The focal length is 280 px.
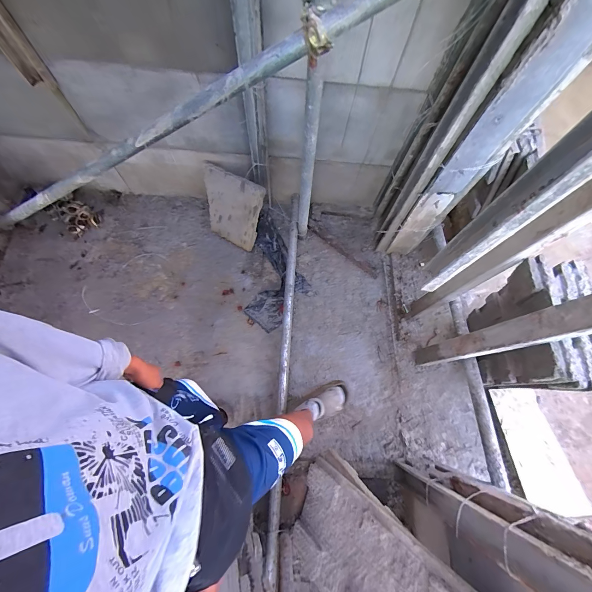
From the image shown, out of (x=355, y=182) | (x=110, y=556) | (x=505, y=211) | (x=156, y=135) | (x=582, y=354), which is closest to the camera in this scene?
(x=110, y=556)

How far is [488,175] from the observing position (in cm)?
108.0

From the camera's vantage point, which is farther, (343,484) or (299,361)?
(299,361)

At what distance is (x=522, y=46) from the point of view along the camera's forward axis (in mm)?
665

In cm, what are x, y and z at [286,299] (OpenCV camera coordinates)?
(-4.3, 1.8, 135.2)

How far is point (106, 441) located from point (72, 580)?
116mm

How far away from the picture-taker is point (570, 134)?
483 mm

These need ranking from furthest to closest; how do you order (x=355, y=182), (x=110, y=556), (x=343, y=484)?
(x=355, y=182) > (x=343, y=484) > (x=110, y=556)

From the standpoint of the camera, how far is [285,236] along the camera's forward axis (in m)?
1.562

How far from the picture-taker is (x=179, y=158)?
1.353 meters

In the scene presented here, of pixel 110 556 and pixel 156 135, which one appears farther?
pixel 156 135

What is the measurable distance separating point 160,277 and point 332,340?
947 millimetres

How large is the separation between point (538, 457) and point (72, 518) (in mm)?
1668

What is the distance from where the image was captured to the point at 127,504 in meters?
0.294

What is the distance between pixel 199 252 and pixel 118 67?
784 mm

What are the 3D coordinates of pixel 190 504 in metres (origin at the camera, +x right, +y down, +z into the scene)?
(-0.151, 0.297, 0.403)

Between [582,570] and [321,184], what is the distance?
1488mm

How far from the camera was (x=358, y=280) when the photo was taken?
1532 mm

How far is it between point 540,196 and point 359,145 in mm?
896

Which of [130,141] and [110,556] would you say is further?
[130,141]

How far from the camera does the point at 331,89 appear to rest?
100.2cm

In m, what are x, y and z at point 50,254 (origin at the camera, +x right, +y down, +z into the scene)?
(-1.291, -0.218, 1.489)

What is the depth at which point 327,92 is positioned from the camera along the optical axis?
101.5 centimetres
